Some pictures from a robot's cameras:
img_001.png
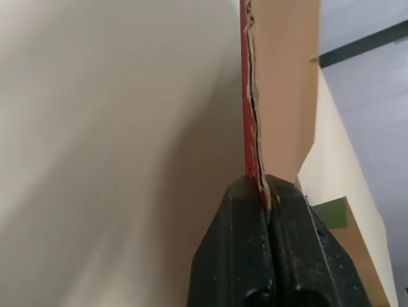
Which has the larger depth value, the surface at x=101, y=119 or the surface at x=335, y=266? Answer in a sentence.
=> The surface at x=101, y=119 is the farther one.
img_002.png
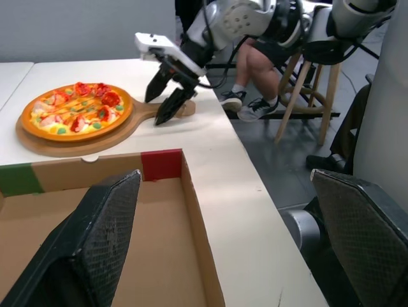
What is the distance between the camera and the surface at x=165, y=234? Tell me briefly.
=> Depth: 0.267 m.
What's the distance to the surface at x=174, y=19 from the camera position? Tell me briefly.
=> About 0.651 m.
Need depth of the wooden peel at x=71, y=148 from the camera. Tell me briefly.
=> Estimated at 0.354 m.
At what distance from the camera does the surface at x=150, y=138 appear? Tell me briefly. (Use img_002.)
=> About 0.398 m.
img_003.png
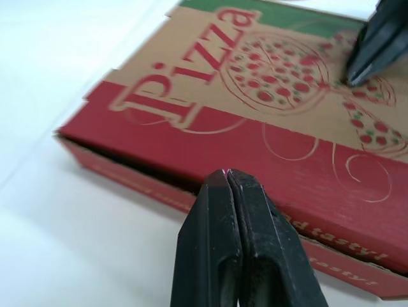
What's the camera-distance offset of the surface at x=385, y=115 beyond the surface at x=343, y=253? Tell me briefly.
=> Just about 0.029 m.
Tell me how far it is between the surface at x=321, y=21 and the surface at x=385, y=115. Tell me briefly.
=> Looks like 0.119 m.
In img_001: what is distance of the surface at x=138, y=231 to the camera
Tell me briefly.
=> Close to 0.148 m.
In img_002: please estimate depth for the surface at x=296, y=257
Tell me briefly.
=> Maybe 0.262 m.
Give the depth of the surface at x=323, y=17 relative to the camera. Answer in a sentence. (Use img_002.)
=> I'd estimate 0.356 m.
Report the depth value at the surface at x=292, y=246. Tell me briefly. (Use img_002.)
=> 0.271 m, roughly.
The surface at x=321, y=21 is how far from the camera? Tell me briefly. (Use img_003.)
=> Looks like 0.218 m.
